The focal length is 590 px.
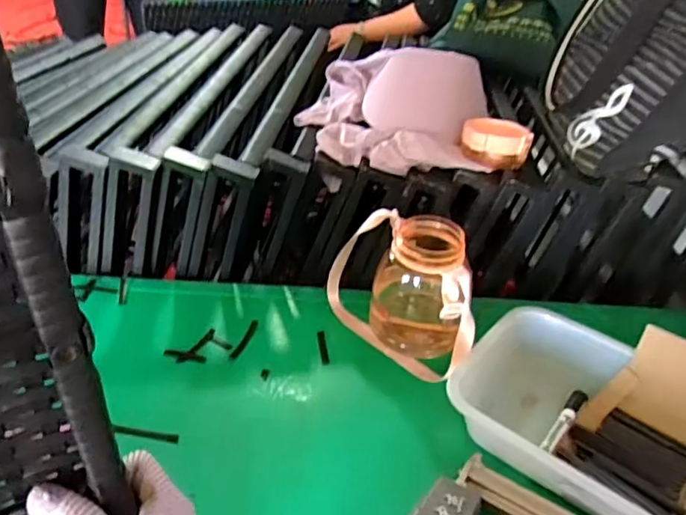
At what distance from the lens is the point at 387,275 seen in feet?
2.366

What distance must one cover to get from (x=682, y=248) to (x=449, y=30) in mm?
542

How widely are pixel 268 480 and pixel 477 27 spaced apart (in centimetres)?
83.6

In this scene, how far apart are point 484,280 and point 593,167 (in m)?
0.210

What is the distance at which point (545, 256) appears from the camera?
832mm

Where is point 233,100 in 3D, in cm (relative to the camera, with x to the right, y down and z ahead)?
(-17.4, -25.0, 94.5)

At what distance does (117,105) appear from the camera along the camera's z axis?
939 mm

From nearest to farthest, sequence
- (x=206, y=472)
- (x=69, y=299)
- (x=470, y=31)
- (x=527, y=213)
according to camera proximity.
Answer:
(x=69, y=299) < (x=206, y=472) < (x=527, y=213) < (x=470, y=31)

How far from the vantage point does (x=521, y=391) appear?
68.6cm

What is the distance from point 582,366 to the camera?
68.1 cm

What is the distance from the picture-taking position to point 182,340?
73.9 centimetres

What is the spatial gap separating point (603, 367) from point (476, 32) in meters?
0.641

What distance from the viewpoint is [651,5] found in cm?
66.7

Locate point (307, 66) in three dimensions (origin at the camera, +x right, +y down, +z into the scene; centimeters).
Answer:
(-6.5, -34.8, 108.0)

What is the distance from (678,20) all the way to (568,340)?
0.379 m

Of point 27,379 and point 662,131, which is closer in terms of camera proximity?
point 27,379

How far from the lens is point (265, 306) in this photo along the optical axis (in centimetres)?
79.8

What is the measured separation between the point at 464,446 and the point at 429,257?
211 millimetres

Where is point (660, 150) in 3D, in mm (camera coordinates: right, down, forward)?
(405, -136, 757)

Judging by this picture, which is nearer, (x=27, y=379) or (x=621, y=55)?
(x=27, y=379)

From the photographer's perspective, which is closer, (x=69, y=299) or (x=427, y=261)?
(x=69, y=299)

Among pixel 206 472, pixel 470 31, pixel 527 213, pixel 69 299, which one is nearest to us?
pixel 69 299

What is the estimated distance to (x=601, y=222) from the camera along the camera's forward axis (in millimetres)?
792
